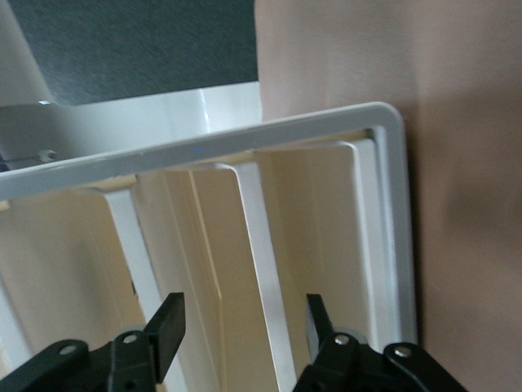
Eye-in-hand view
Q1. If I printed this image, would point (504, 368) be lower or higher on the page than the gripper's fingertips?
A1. lower

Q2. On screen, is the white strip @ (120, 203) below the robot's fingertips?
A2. no

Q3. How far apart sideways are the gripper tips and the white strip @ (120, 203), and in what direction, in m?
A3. 0.061 m to the left

